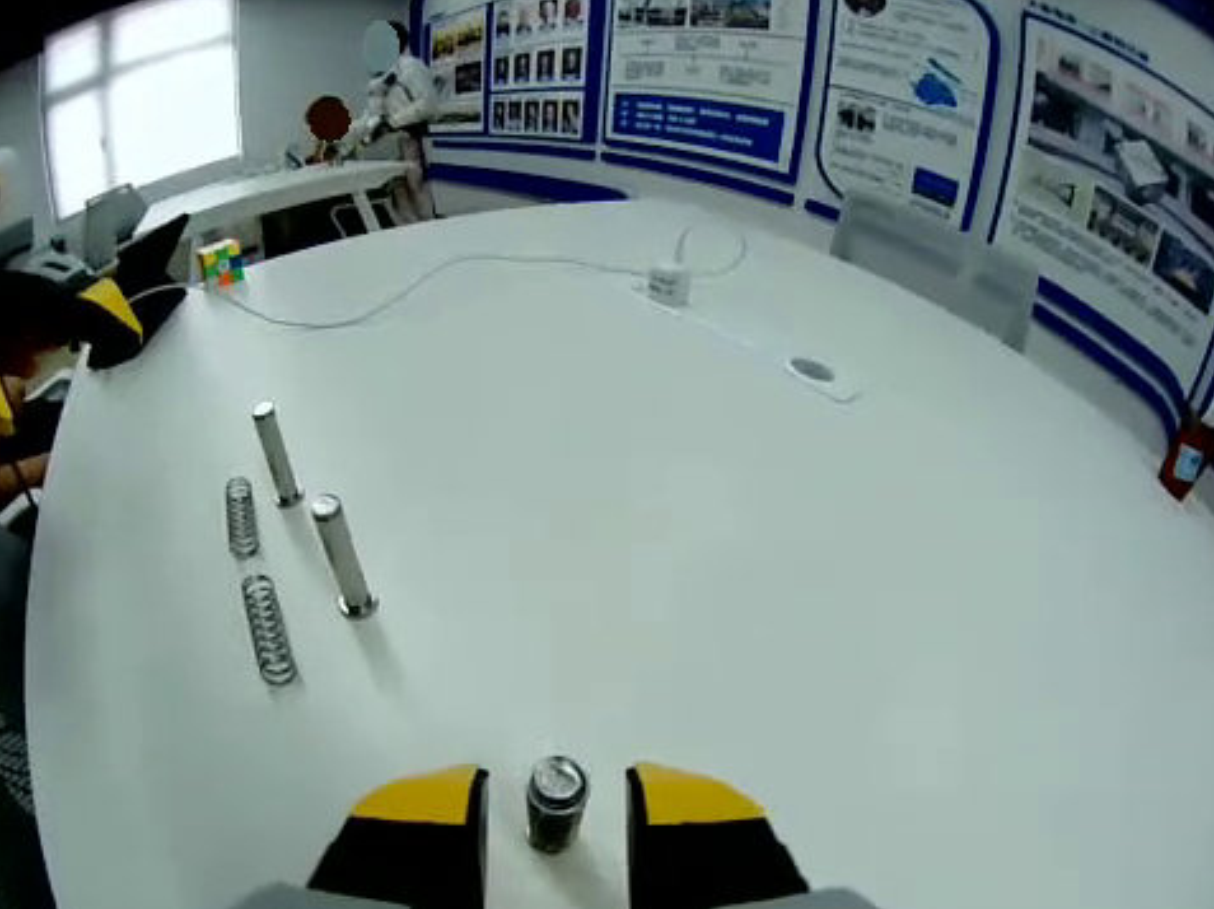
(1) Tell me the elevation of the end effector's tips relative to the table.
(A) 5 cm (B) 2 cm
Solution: A
